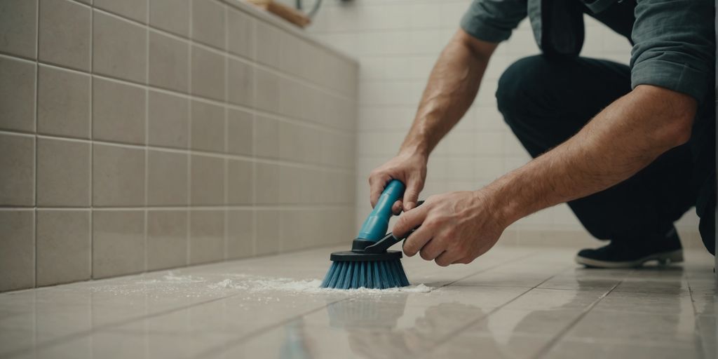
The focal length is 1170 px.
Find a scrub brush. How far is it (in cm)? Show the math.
Position in the image: (370, 251)
Edge pixels: (353, 287), (402, 184)
Size in pixels = √((402 - 353)² + (287 - 184)²) = 114 px
Physical size ≈ 13.0 cm
Distance from the camera = focal length × physical size / size in pixels = 1170 × 13.0 / 114 = 133.4 cm
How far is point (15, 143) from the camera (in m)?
1.38
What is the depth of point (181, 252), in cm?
172.3
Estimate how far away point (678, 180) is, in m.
1.65
